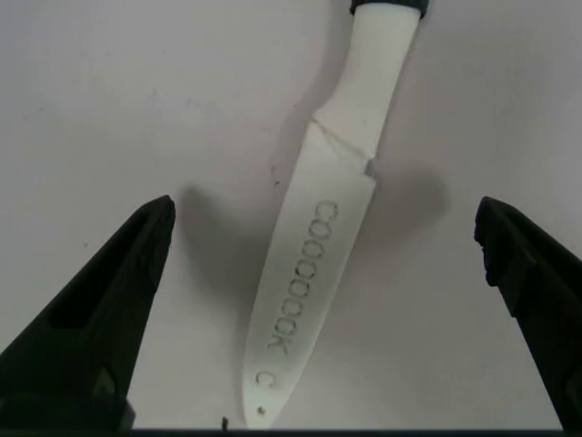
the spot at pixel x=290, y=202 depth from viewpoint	13 cm.
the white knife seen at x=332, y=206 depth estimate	13 cm.
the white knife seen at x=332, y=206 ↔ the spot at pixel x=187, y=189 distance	5 cm.
